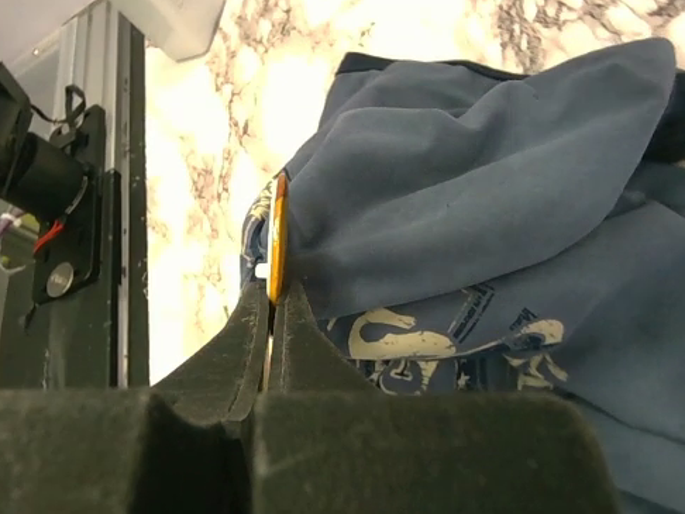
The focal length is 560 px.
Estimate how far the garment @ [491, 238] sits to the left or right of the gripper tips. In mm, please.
70 mm to the right, approximately.

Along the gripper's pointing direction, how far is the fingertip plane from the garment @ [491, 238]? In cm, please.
3.4 cm ahead.

